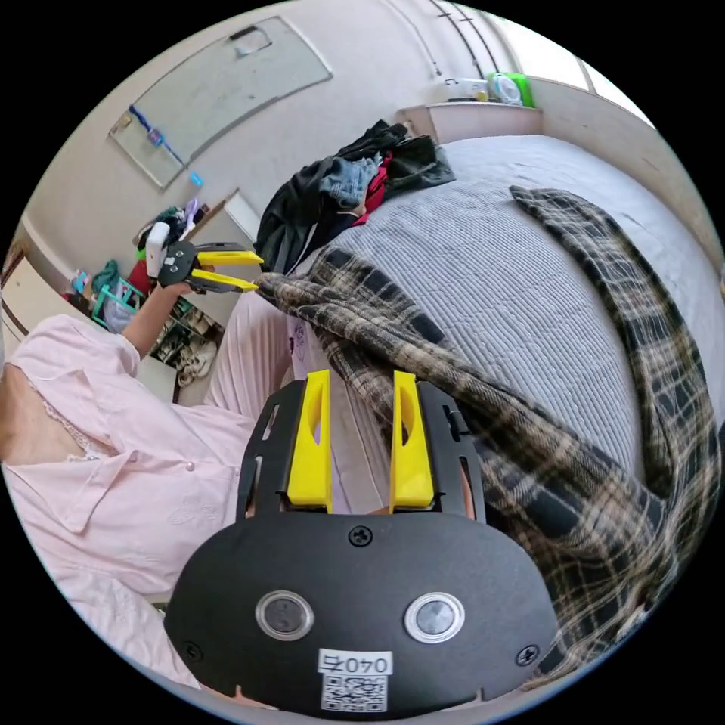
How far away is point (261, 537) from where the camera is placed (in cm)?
4.1

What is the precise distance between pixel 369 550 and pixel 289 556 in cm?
2.0

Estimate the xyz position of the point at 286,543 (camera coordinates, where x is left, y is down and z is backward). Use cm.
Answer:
(2.0, 4.6, -4.0)

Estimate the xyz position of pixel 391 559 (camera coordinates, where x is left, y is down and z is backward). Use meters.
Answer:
(-0.007, 0.048, -0.038)

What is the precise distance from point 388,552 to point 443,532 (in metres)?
0.016

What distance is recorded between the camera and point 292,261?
0.506 metres

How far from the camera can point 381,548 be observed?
0.040 m

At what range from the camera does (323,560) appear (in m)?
0.037

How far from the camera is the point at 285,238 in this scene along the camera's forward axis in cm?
49.4

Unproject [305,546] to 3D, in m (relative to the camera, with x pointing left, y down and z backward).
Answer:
(0.015, 0.046, -0.040)

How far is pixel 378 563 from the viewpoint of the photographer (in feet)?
0.121

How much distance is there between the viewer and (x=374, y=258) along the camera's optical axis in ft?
1.234

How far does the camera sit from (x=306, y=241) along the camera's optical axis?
1.637 ft

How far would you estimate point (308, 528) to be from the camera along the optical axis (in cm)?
4.4
